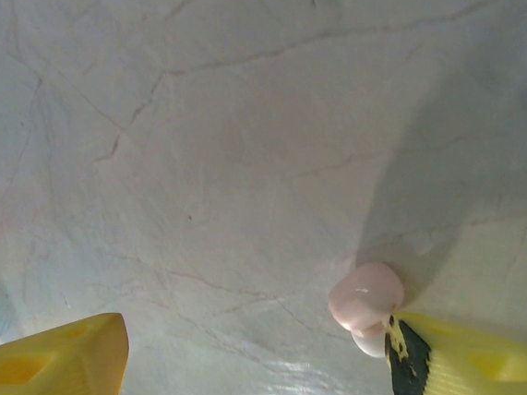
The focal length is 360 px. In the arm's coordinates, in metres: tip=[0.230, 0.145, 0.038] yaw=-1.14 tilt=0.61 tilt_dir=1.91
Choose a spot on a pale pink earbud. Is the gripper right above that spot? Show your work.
Pale pink earbud: pixel (365, 295)
Spot straight below the gripper: (308, 274)
Offset right in the image: about 0.020 m
Offset up in the image: about 0.003 m
Image right, in the arm's axes = (cos(yaw), sin(yaw)) = (cos(-1.14), sin(-1.14)) = (0.418, -0.909)
Image up, in the arm's axes = (-sin(yaw), cos(yaw)) = (0.909, 0.418)
Move = offset right * image right + offset up * image up = 0.020 * (0.418, -0.909) + 0.003 * (0.909, 0.418) = (0.011, -0.017) m
Target = tip + move = (0.230, 0.145) + (0.011, -0.017) = (0.241, 0.128) m
Distance to move = sqrt(0.011^2 + (-0.017)^2) = 0.02025 m
Lined up (within 0.02 m)? 0.02025 >= 0.02, so no
